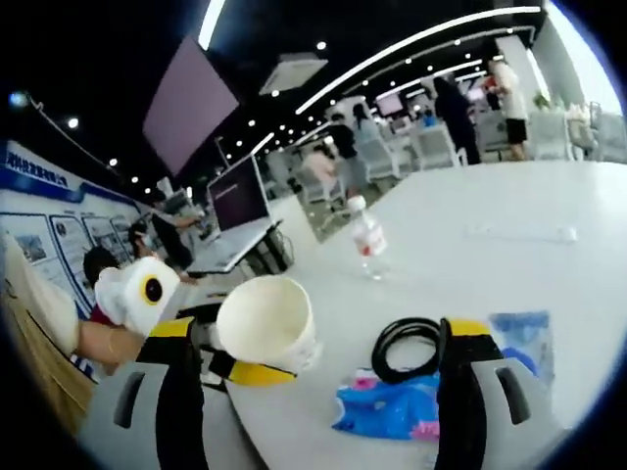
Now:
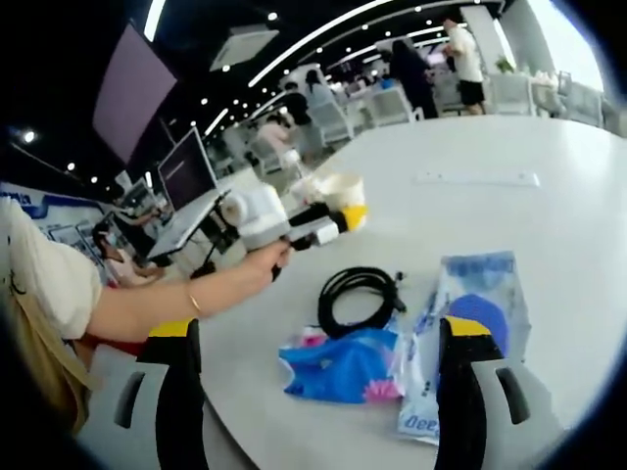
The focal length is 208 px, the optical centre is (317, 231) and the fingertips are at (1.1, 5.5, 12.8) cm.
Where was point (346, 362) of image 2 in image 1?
[399, 405]
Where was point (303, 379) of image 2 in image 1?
[355, 417]
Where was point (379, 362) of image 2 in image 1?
[430, 406]
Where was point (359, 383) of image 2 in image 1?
[408, 423]
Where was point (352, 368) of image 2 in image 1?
[404, 410]
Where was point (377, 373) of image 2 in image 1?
[427, 415]
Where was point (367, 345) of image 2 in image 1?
[421, 391]
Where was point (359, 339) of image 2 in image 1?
[413, 385]
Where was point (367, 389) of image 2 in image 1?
[415, 428]
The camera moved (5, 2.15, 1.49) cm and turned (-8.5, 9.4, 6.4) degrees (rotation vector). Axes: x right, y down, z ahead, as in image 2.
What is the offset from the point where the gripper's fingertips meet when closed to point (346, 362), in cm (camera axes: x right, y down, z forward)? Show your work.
Same point in image 1: (399, 405)
Lens distortion: too large to triangulate
Depth ≈ 16.6 cm
Right of the camera ≈ 2.7 cm
Down from the camera ≈ 12.3 cm
Offset = (right, down, depth) - fingertips = (2.7, 12.3, 16.6) - (1.1, 5.5, 12.8) = (1.6, 6.8, 3.8) cm
Between the fingers? no
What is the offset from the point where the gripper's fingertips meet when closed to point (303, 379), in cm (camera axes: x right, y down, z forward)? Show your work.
Same point in image 1: (355, 417)
Lens distortion: too large to triangulate
Depth ≈ 18.1 cm
Right of the camera ≈ -1.5 cm
Down from the camera ≈ 15.8 cm
Offset = (right, down, depth) - fingertips = (-1.5, 15.8, 18.1) - (1.1, 5.5, 12.8) = (-2.6, 10.3, 5.3) cm
Between the fingers? no
